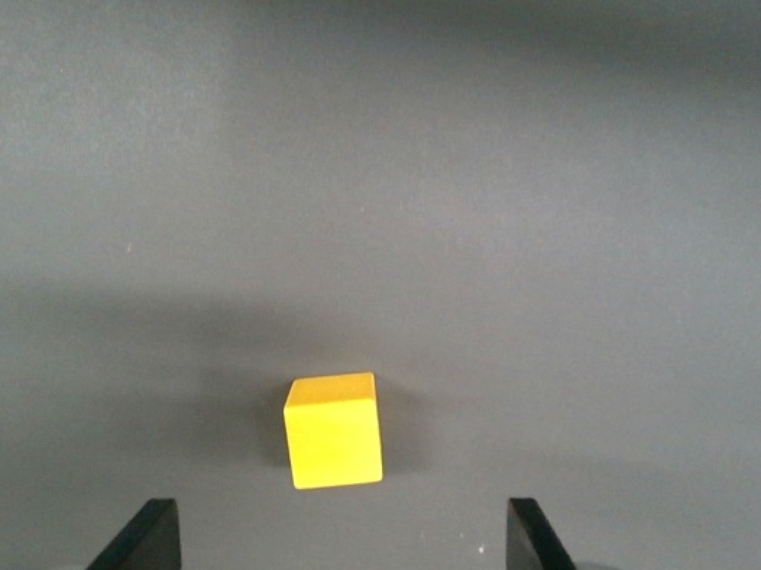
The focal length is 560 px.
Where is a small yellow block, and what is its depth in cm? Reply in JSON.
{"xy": [333, 428], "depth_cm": 30.5}
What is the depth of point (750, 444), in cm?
36.6
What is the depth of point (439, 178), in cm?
32.8
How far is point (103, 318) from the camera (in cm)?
34.1
